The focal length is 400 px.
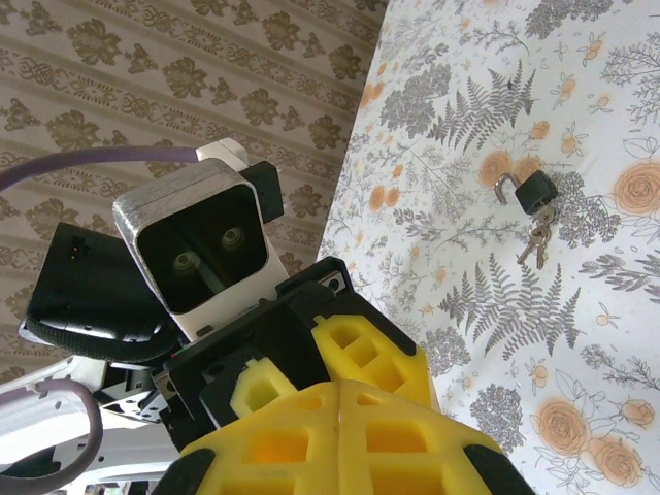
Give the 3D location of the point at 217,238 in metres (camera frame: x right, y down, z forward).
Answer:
(-0.041, -0.003, 0.142)

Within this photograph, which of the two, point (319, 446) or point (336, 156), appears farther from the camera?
point (336, 156)

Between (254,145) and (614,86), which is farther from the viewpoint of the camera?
(254,145)

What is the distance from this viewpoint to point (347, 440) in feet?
0.213

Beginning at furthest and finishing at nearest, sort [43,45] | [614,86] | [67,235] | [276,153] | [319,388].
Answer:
[276,153]
[43,45]
[614,86]
[67,235]
[319,388]

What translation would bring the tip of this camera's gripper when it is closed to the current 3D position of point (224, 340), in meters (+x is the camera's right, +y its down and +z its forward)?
(-0.042, 0.000, 0.059)

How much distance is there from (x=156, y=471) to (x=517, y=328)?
39.1cm

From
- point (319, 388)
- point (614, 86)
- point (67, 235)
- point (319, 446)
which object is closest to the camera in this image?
point (319, 446)

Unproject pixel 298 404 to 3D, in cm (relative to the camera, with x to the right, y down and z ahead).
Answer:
(-0.7, 3.1, 7.8)

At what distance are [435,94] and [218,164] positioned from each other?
0.478 metres

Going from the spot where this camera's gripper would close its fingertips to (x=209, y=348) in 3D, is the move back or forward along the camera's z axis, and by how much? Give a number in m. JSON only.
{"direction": "forward", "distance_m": 0.057}

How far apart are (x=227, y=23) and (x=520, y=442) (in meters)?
0.740

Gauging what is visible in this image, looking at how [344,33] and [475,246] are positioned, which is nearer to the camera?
[475,246]

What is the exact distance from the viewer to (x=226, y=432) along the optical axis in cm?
6.8

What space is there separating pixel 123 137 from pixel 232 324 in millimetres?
619

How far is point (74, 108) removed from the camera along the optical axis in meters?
0.619

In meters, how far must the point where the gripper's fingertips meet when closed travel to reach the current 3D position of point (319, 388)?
0.011

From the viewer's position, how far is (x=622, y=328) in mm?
292

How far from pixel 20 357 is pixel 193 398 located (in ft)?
2.232

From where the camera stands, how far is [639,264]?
291mm

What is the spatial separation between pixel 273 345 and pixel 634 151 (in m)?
0.320

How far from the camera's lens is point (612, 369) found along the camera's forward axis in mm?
292

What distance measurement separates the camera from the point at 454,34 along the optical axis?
0.537 metres

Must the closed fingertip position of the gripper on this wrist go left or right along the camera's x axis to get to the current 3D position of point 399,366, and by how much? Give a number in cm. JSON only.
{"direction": "right", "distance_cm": 2.1}

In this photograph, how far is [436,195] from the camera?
0.500 m

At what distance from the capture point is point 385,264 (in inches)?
22.17

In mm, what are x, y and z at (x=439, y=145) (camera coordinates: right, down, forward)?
(137, -130, 516)
